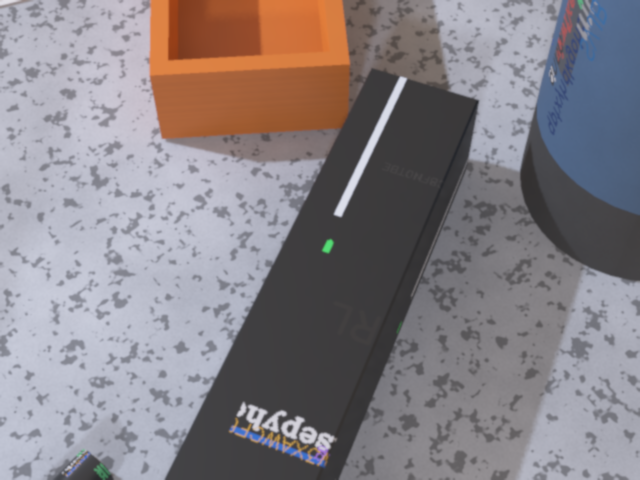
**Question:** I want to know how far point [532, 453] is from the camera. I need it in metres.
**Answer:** approx. 0.362 metres

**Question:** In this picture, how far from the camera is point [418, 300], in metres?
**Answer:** approx. 0.395 metres

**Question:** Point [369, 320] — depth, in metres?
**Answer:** approx. 0.341 metres

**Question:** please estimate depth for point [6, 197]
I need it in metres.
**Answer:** approx. 0.420 metres

